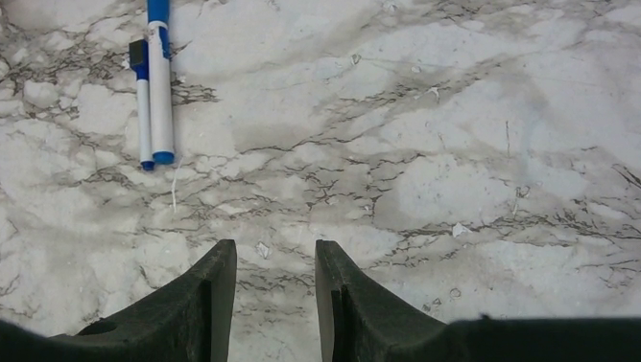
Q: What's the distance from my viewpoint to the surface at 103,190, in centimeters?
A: 30.5
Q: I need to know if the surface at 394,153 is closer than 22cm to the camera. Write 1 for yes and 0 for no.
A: 0
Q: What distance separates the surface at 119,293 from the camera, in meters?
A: 0.283
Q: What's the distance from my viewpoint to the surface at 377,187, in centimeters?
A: 26.8
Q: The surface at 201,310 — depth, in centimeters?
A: 8.9
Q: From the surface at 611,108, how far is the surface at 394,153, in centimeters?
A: 12.7
